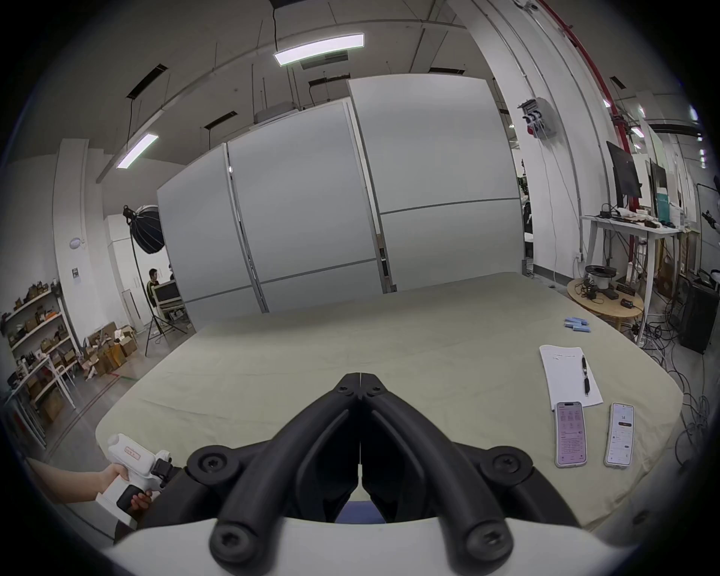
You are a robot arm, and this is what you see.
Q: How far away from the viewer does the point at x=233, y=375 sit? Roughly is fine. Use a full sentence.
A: Looking through the camera, the point at x=233, y=375 is about 64 cm away.
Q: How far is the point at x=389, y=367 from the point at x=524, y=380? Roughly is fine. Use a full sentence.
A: As the crow flies, the point at x=389, y=367 to the point at x=524, y=380 is 37 cm.
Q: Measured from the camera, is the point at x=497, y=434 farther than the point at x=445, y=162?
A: Nope
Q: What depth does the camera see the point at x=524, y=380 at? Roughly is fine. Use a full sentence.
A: The point at x=524, y=380 has a depth from the camera of 39 cm.
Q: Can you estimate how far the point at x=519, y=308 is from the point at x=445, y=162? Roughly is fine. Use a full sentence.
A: The distance separating the point at x=445, y=162 and the point at x=519, y=308 is roughly 113 cm.
